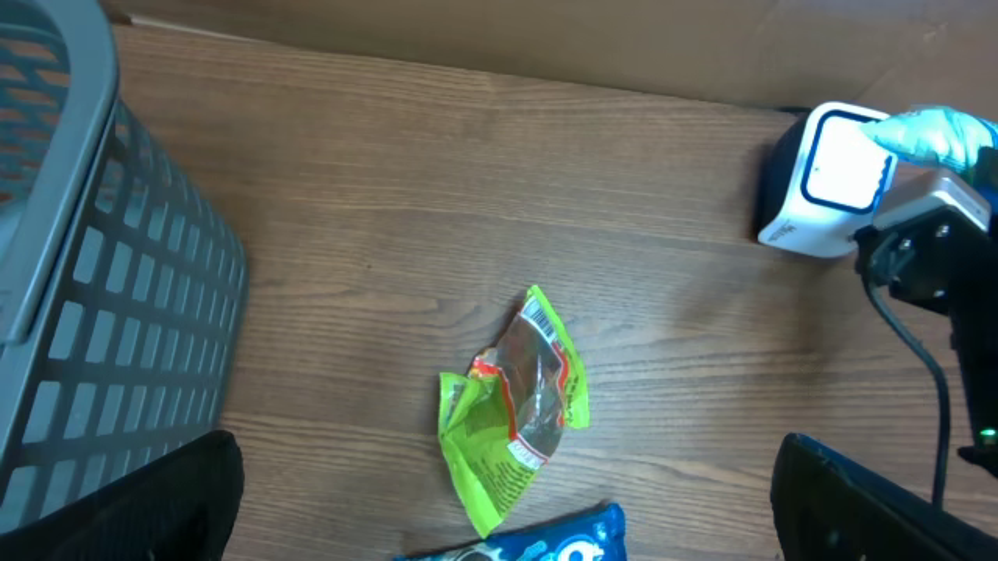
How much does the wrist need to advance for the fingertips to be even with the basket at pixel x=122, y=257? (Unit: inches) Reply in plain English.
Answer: Approx. 6.9 inches.
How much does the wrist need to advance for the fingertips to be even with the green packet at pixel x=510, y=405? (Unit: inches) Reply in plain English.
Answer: Approx. 9.9 inches.
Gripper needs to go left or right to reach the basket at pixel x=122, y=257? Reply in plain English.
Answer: Confirmed: left.
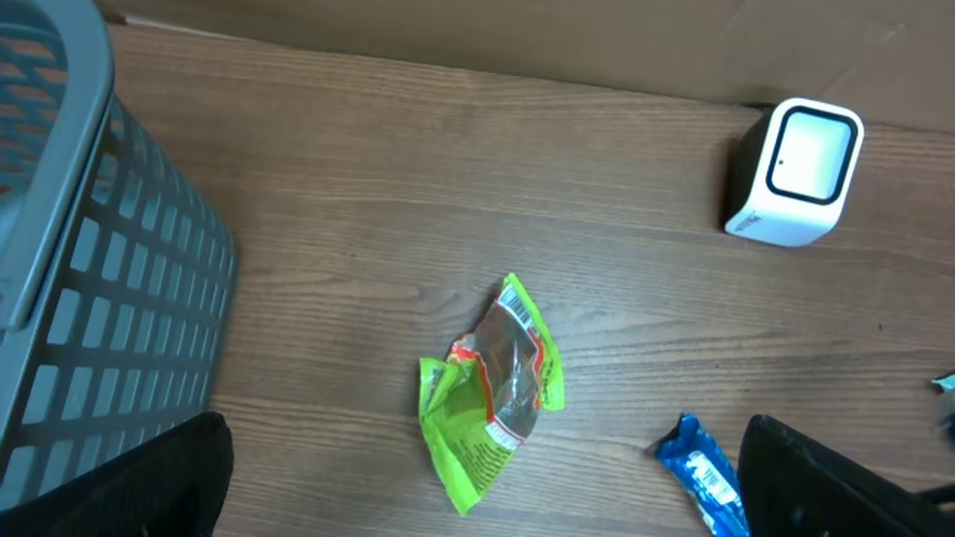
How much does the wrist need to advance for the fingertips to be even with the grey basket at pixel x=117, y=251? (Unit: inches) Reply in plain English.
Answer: Approx. 7.1 inches.
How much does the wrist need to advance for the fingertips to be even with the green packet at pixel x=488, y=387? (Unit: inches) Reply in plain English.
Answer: Approx. 9.8 inches.
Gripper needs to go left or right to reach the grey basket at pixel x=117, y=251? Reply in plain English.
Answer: Confirmed: left.
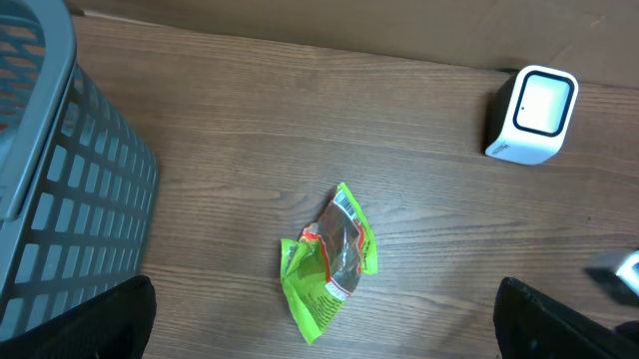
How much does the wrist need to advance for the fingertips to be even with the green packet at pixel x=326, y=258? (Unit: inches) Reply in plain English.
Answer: Approx. 9.9 inches.
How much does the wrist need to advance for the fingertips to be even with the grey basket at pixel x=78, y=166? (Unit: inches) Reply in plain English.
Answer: Approx. 7.1 inches.
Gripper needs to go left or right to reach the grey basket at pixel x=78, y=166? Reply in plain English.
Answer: Confirmed: left.
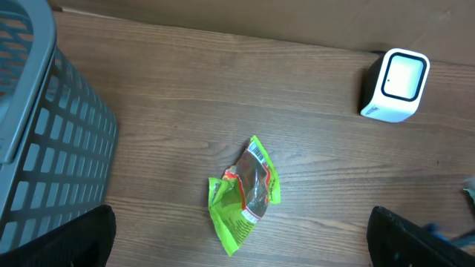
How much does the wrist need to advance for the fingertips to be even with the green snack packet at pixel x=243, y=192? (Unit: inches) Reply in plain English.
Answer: Approx. 9.8 inches.
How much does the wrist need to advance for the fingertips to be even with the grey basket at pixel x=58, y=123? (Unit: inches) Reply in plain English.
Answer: Approx. 7.1 inches.
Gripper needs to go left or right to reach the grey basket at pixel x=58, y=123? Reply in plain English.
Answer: Confirmed: left.
